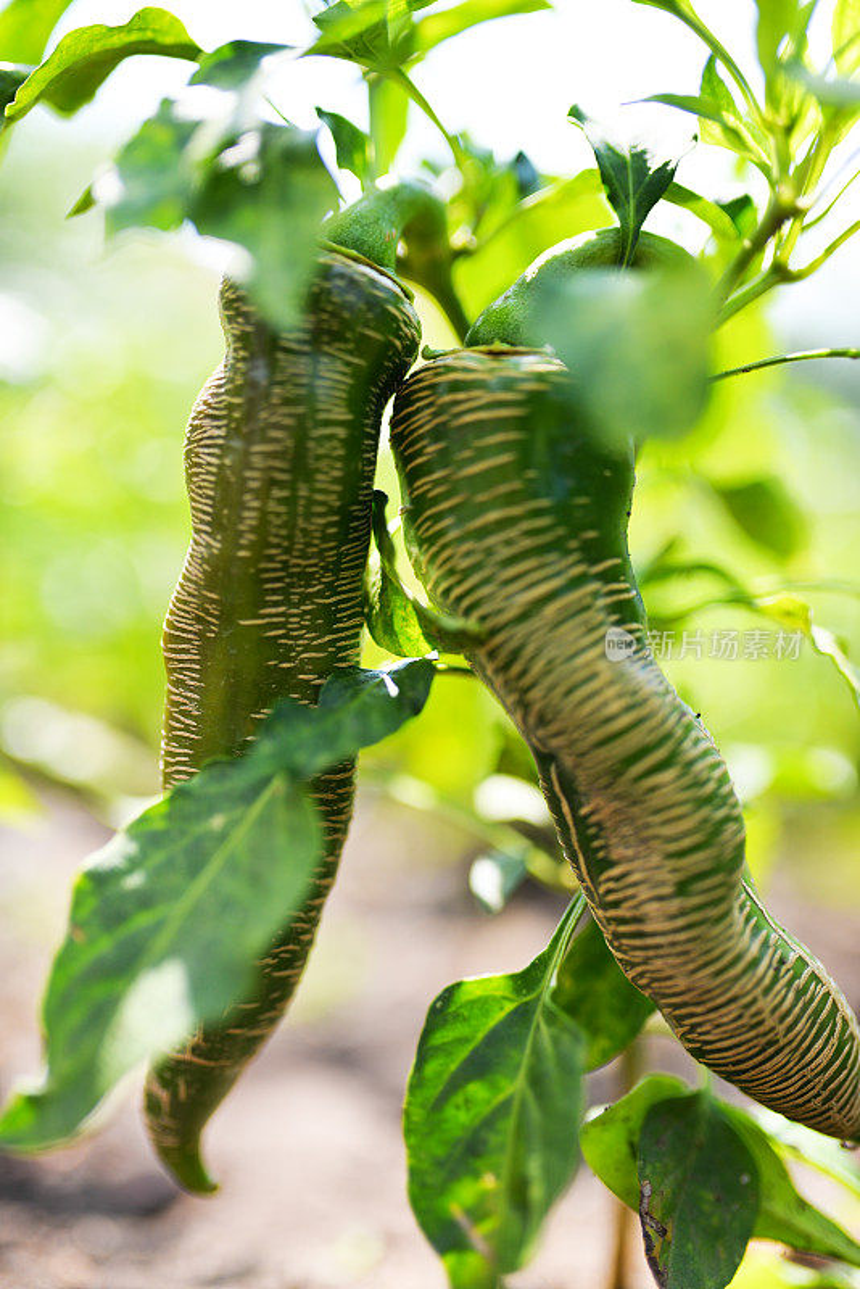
Does the dark green leaf @ 269,211 appear deeper in the image than the long green pepper @ 282,579?
No.

Which lies at the greater depth: pixel 263,877 or pixel 651,298?
pixel 263,877

does pixel 830,1072 exceed 10 cm in distance from the camera
Yes.

depth from camera for pixel 791,147
Give it in centimeters. A rough figure will do.
25

